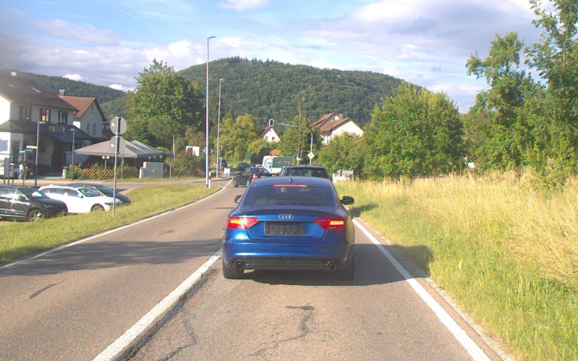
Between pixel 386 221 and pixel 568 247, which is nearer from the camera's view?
pixel 568 247

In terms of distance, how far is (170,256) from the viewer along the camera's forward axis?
1185 cm

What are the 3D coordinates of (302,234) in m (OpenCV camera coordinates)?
(0.17, 0.65, 8.58)

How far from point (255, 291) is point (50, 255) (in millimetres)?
4865

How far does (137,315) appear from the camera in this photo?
23.3 feet

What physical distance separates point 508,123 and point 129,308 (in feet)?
110

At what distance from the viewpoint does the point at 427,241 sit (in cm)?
1300

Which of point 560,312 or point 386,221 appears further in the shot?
point 386,221

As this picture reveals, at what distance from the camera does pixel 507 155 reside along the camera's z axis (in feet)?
123

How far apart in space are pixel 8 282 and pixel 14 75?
77714 mm

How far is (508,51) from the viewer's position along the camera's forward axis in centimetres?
3530

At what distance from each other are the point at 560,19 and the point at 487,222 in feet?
28.2

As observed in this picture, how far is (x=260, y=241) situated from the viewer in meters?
8.52

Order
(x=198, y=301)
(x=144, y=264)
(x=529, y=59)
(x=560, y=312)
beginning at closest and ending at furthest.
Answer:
1. (x=560, y=312)
2. (x=198, y=301)
3. (x=144, y=264)
4. (x=529, y=59)

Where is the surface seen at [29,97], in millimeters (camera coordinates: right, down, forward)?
(-27522, -8420, 74214)

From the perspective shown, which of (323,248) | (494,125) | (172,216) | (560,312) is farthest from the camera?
(494,125)

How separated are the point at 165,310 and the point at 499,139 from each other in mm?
31450

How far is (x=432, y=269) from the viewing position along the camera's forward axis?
33.1 feet

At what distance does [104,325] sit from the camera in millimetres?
6751

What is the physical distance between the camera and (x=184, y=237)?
14809 millimetres

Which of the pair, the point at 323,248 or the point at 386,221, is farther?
the point at 386,221

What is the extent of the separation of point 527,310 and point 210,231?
1057 cm

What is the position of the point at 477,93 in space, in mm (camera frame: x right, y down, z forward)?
(10048, -4436, 35702)
